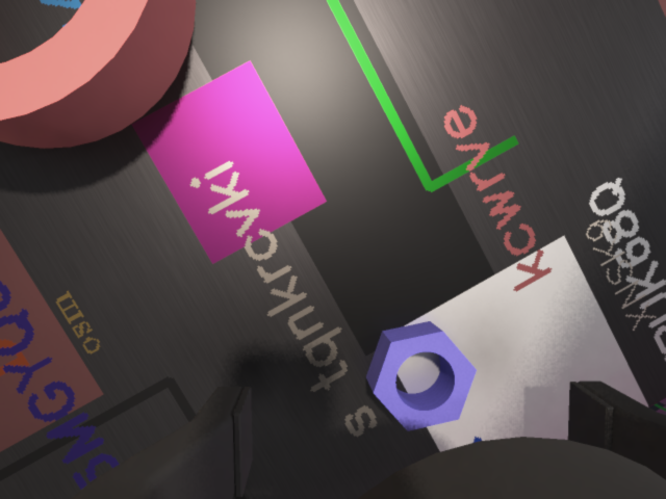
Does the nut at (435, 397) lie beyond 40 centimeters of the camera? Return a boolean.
false

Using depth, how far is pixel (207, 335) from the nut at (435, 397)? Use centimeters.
about 9 centimeters

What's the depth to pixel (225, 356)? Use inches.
about 7 inches

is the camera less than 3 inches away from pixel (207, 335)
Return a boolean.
false

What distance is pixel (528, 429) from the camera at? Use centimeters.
about 20 centimeters

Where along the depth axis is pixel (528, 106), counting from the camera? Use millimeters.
about 190 millimeters

